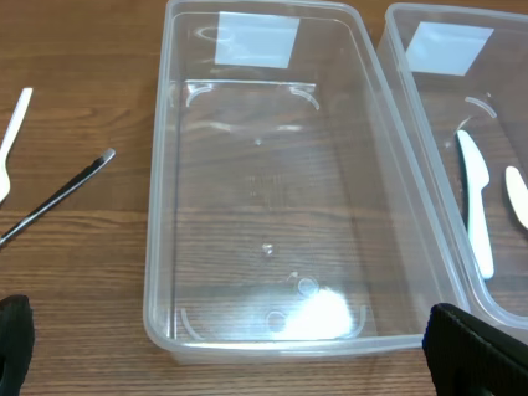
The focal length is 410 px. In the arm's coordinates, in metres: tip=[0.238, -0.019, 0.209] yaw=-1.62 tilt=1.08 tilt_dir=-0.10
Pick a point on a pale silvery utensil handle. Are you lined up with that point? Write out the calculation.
Pale silvery utensil handle: at (476, 217)
Going straight down, the gripper lands: below the picture
Gap right in the picture: about 0.251 m
Gap up in the picture: about 0.156 m
Picture right, in the arm's axes = (cos(yaw), sin(yaw)) = (cos(-1.62), sin(-1.62)) = (-0.049, -0.999)
Picture up, in the arm's axes = (-sin(yaw), cos(yaw)) = (0.999, -0.049)
Move = gap right * picture right + gap up * picture up = 0.251 * (-0.049, -0.999) + 0.156 * (0.999, -0.049) = (0.144, -0.258) m
New position = tip + move = (0.238, -0.019) + (0.144, -0.258) = (0.382, -0.277) m
Distance to move = sqrt(0.144^2 + (-0.258)^2) = 0.295 m
Lined up (within 0.02 m)? 0.295 >= 0.02, so no
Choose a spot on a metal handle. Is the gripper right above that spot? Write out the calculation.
Metal handle: at (103, 159)
Going straight down, the gripper lands: below the picture
Gap right in the picture: about -0.098 m
Gap up in the picture: about 0.204 m
Picture right, in the arm's axes = (cos(yaw), sin(yaw)) = (cos(-1.62), sin(-1.62)) = (-0.049, -0.999)
Picture up, in the arm's axes = (-sin(yaw), cos(yaw)) = (0.999, -0.049)
Move = gap right * picture right + gap up * picture up = -0.098 * (-0.049, -0.999) + 0.204 * (0.999, -0.049) = (0.209, 0.088) m
New position = tip + move = (0.238, -0.019) + (0.209, 0.088) = (0.447, 0.069) m
Distance to move = sqrt(0.209^2 + 0.088^2) = 0.227 m
Lined up (within 0.02 m)? 0.227 >= 0.02, so no
